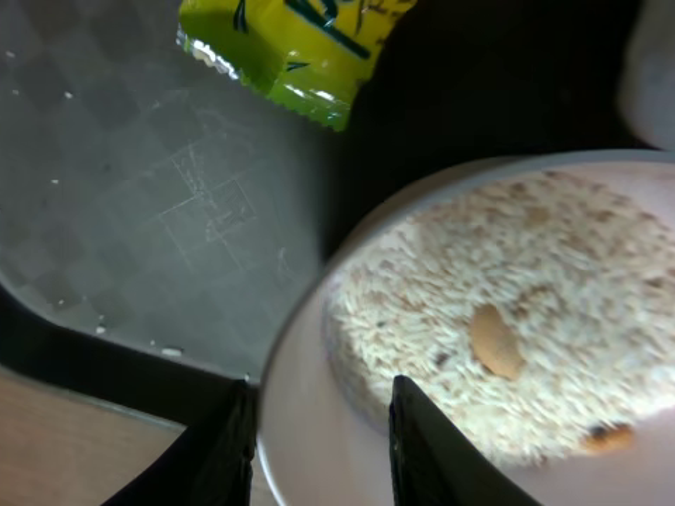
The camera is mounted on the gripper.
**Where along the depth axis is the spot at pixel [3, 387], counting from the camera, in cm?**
15.7 centimeters

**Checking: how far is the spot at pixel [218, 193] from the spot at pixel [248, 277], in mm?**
26 millimeters

